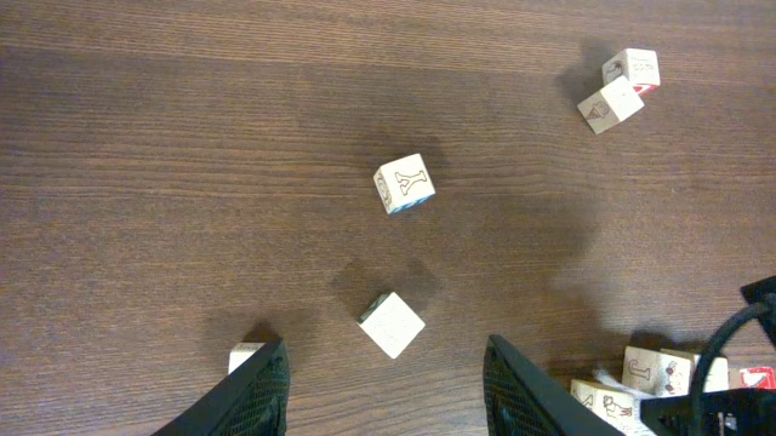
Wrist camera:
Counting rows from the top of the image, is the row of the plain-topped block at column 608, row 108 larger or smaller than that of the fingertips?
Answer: The row number is smaller for the plain-topped block at column 608, row 108.
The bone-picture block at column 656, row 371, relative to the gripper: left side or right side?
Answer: Pretty sure it's right.
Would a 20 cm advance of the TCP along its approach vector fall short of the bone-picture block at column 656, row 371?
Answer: no
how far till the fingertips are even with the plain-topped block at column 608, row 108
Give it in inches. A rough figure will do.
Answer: About 10 in.
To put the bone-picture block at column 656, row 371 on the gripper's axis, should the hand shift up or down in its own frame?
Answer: Move down.
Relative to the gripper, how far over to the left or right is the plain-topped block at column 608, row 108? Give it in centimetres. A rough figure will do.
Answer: I'd say 18 cm to the right.
